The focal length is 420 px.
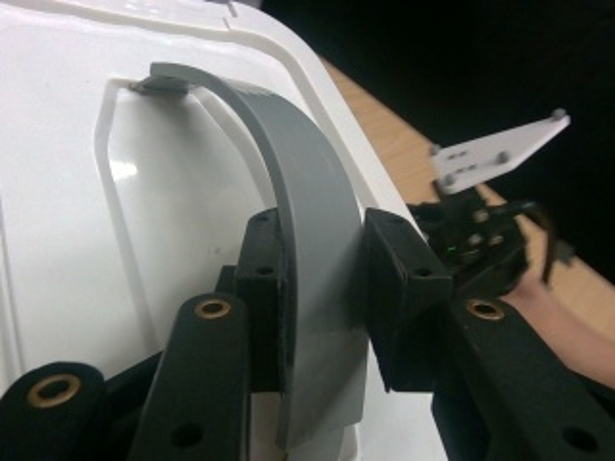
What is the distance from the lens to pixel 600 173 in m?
0.92

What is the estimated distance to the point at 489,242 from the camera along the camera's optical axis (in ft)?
0.88

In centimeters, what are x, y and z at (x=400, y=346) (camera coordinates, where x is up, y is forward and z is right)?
(-2.3, 8.3, 1.8)

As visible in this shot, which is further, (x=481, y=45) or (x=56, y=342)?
(x=481, y=45)

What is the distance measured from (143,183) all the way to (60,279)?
0.06 metres

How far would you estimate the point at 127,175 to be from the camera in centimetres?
18.1

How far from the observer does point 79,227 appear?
159 millimetres

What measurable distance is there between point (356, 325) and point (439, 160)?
0.705 ft

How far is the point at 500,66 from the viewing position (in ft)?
2.98

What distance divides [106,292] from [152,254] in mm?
25

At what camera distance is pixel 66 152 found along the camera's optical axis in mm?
175

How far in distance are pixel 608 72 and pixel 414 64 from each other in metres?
0.38

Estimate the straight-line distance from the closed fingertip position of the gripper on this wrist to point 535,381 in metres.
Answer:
0.06

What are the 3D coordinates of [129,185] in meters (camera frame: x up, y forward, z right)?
(0.020, 0.179, -0.078)

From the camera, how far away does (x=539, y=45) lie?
0.86 metres

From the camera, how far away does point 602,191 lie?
3.079 ft

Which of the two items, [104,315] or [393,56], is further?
[393,56]

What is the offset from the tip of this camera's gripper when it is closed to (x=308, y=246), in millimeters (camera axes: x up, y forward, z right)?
(4, -21, -4)

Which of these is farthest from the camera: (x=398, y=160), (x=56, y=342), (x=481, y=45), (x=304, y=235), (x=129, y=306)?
(x=481, y=45)

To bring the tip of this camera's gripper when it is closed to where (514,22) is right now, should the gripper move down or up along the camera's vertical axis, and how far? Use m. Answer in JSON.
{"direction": "up", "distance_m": 0.433}

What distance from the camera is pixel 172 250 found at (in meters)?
0.17

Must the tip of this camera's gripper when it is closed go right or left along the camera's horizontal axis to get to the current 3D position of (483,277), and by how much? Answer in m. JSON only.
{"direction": "right", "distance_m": 0.104}

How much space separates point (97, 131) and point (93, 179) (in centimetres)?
2.9

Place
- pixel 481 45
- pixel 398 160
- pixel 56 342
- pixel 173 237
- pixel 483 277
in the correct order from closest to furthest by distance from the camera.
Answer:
pixel 56 342, pixel 173 237, pixel 483 277, pixel 398 160, pixel 481 45

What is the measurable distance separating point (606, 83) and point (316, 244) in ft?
3.26

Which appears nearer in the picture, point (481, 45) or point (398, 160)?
point (398, 160)

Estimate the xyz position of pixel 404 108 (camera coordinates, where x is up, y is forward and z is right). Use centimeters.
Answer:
(30.0, 103.8, 23.7)
